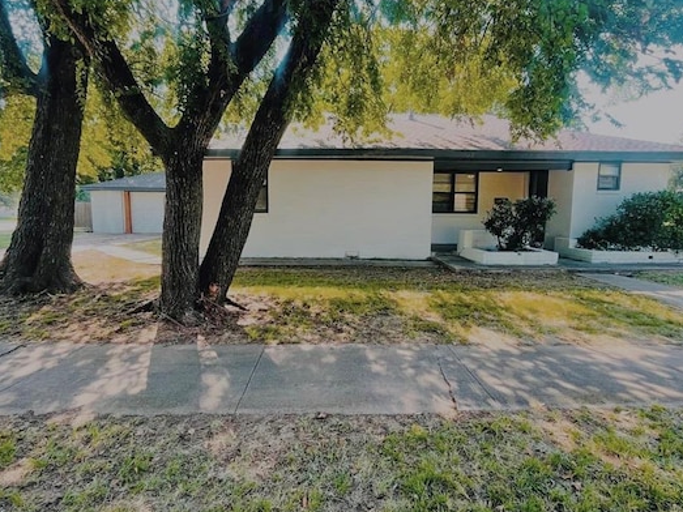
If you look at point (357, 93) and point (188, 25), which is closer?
point (188, 25)

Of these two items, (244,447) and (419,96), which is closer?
(244,447)

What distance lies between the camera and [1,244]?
15.2 meters

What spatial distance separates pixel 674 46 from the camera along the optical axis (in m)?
5.09

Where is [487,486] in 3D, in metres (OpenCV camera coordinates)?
(0.86, 1.35, 2.27)

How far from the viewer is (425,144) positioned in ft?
31.4

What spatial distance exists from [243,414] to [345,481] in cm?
109

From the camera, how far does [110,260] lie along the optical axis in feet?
36.1

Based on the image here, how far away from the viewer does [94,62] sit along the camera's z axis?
14.2 ft

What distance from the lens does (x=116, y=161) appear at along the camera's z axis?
864 inches

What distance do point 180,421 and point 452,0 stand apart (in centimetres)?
603

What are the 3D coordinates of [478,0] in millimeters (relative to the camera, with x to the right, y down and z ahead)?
(1894, -3531, 5115)

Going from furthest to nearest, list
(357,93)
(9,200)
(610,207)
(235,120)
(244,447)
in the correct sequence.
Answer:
(9,200), (610,207), (235,120), (357,93), (244,447)

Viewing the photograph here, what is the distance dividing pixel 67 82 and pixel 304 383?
6.92m

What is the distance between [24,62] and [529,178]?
12.9 m

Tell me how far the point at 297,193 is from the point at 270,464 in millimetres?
7996

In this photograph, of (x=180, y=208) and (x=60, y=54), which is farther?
(x=60, y=54)

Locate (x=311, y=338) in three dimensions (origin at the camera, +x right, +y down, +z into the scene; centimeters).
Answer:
(-37, 101, 473)

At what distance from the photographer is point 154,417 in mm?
3025

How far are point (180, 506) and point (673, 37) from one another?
7.41m

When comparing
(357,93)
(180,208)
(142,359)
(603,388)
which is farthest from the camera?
(357,93)

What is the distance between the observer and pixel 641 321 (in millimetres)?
5286

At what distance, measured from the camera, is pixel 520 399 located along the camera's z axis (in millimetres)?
3276
